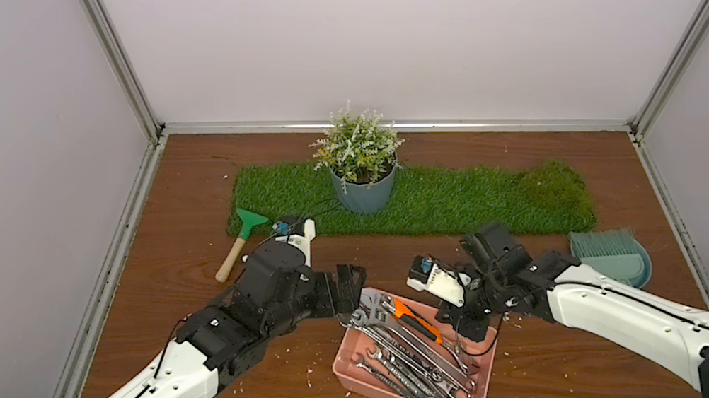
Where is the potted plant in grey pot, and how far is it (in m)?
(359, 148), 0.947 m
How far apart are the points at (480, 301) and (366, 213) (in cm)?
37.8
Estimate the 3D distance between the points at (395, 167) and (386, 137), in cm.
6.1
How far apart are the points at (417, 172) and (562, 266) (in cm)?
52.8
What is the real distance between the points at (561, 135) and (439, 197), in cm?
37.0
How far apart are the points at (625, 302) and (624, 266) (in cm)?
49.3
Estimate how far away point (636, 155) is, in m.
1.195
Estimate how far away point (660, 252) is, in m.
0.986
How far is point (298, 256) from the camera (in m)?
0.628
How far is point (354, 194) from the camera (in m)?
0.985
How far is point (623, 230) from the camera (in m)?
1.024
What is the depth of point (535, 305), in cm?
62.7
